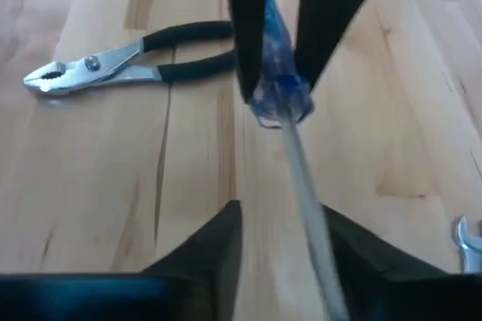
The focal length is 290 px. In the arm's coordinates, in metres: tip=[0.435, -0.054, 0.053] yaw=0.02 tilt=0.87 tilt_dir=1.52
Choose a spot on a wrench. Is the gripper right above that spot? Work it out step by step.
Wrench: at (479, 248)
Spot straight below the gripper: (258, 249)
Offset right in the image ≈ 0.128 m
Offset up in the image ≈ 0.001 m
Image right, in the arm's axes = (cos(yaw), sin(yaw)) = (cos(0.02), sin(0.02)) = (1.000, 0.020)
Image up, in the arm's axes = (-sin(yaw), cos(yaw)) = (-0.020, 1.000)
Move = offset right × image right + offset up × image up = 0.128 × (1.000, 0.020) + 0.001 × (-0.020, 1.000) = (0.128, 0.004) m
New position = tip + move = (0.435, -0.054) + (0.128, 0.004) = (0.563, -0.050) m
Distance to move = √(0.128² + 0.004²) = 0.128 m
Lined up (within 0.02 m)? 0.128 ≥ 0.02, so no
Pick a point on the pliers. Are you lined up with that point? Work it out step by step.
Pliers: at (100, 69)
Spot straight below the gripper: (258, 249)
Offset right in the image ≈ -0.110 m
Offset up in the image ≈ 0.115 m
Image right, in the arm's axes = (cos(yaw), sin(yaw)) = (cos(0.02), sin(0.02)) = (1.000, 0.020)
Image up, in the arm's axes = (-sin(yaw), cos(yaw)) = (-0.020, 1.000)
Move = offset right × image right + offset up × image up = -0.110 × (1.000, 0.020) + 0.115 × (-0.020, 1.000) = (-0.112, 0.113) m
New position = tip + move = (0.435, -0.054) + (-0.112, 0.113) = (0.323, 0.059) m
Distance to move = √((-0.112)² + 0.113²) = 0.159 m
Lined up (within 0.02 m)? 0.159 ≥ 0.02, so no
